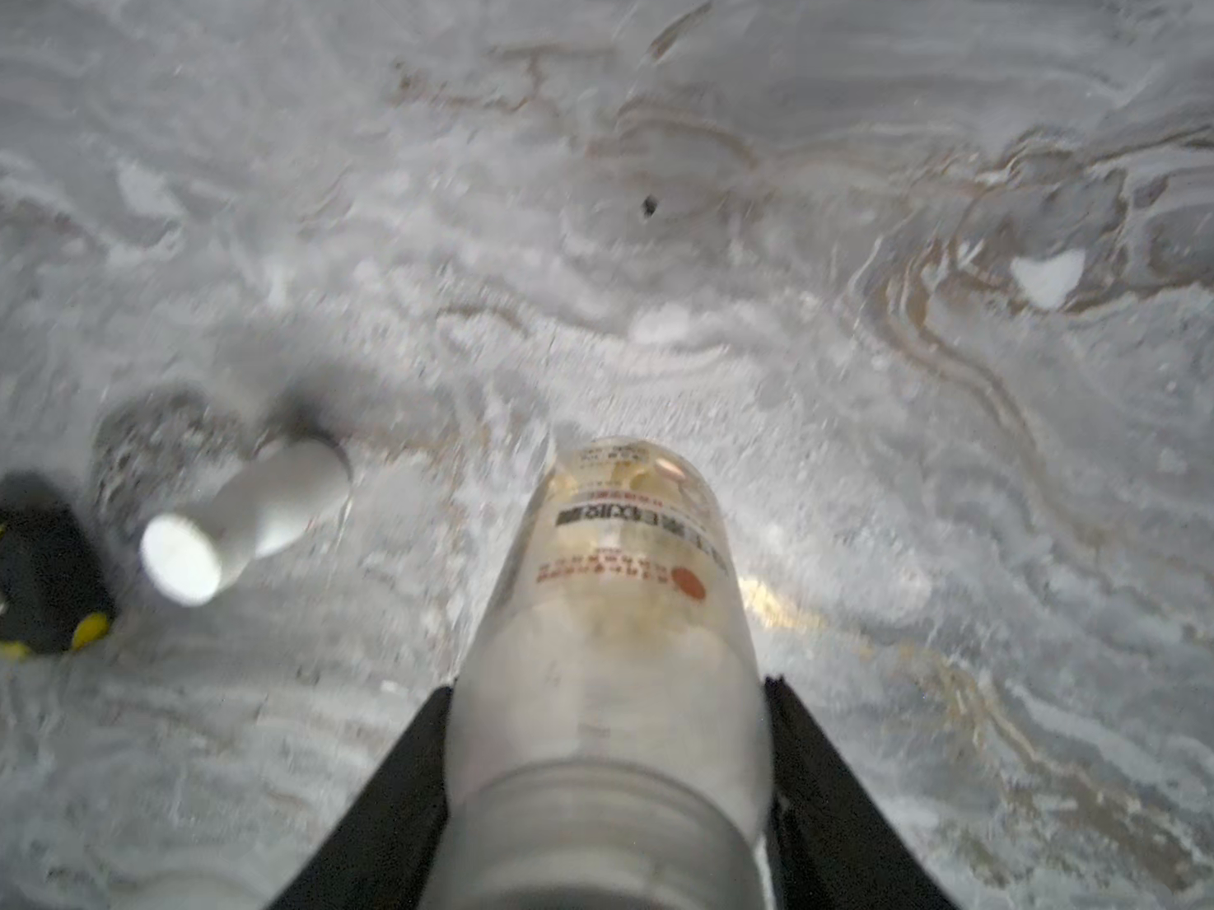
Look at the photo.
The camera is staying still. Which way should the white bottle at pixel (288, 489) move so it's centred from side to side in the photo?
(A) right (B) left
(A)
Which horizontal direction does the white bottle take toward the tape measure in this image, right or left?
(A) right (B) left
(B)
Would a finger opening of 6 centimetres be too small for the white bottle?
(A) Yes (B) No
(B)
